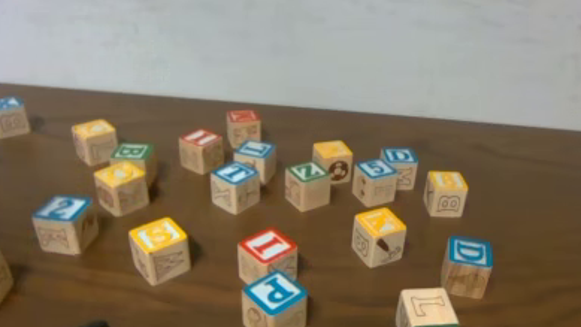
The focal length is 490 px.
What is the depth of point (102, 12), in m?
0.557
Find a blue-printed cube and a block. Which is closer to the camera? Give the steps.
Blue-printed cube: at (469, 254), depth ~ 34.5 cm
Block: at (274, 294), depth ~ 29.3 cm
Compare the depths: 29.3 < 34.5
Answer: block
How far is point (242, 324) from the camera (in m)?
0.311
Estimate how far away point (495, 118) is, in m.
0.638
